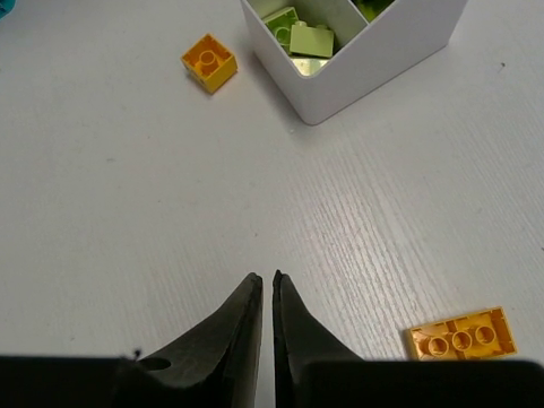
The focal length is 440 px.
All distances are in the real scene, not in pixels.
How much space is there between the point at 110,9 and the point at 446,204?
0.341 m

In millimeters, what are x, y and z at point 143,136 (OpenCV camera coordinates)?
(-107, -56, 376)

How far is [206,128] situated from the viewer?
37.2cm

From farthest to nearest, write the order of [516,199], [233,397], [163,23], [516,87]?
[163,23] > [516,87] > [516,199] > [233,397]

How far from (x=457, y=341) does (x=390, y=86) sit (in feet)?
0.675

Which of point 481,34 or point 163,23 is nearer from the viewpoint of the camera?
point 481,34

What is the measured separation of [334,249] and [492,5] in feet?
0.818

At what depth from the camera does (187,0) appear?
0.411 metres

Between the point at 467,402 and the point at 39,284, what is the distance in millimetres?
377

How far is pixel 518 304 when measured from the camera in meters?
0.305

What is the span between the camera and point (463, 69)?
0.362 m

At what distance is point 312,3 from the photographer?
1.088 ft

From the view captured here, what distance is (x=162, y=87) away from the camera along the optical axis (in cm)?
38.8

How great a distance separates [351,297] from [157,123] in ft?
0.698

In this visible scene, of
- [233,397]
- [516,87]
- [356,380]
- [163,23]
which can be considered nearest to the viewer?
[356,380]

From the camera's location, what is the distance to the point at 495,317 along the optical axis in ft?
0.949

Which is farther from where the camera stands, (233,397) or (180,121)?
(180,121)

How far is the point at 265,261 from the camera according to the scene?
1.096 feet

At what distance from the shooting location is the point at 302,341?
0.087 m

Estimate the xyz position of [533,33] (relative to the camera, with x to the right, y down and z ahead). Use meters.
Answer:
(0.216, -0.141, 0.365)

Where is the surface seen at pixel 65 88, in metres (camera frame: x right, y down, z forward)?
(-0.181, -0.100, 0.398)

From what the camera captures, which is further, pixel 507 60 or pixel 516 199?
pixel 507 60

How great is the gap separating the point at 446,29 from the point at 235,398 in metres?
0.352
